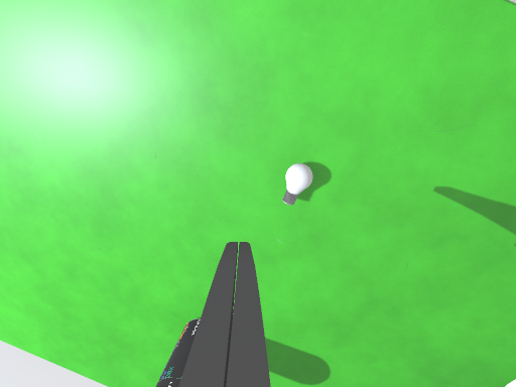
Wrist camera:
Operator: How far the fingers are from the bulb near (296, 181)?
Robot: 11.2 cm.
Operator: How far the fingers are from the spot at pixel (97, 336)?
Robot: 39.2 cm.
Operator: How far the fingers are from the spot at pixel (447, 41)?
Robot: 20.7 cm.
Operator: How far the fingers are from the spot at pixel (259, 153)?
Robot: 13.3 cm.
